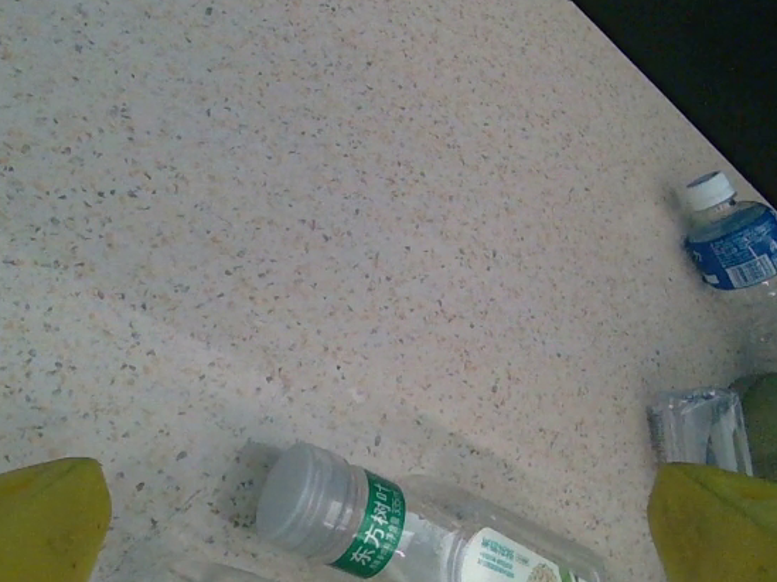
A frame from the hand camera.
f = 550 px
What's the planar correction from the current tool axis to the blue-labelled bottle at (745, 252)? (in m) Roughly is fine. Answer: Right by 0.29 m / down by 0.10 m.
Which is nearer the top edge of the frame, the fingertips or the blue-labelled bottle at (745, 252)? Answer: The blue-labelled bottle at (745, 252).
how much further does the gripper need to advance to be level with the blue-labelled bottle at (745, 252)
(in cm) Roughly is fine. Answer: 33 cm.
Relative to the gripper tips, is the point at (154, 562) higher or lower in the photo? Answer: Lower.
